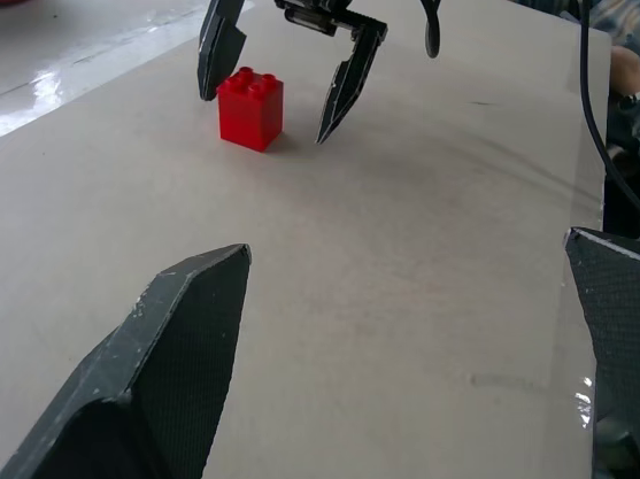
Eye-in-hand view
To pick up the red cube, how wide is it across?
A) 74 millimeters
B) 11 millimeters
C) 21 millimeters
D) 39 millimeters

D

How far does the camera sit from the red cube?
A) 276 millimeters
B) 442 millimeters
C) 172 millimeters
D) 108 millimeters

A

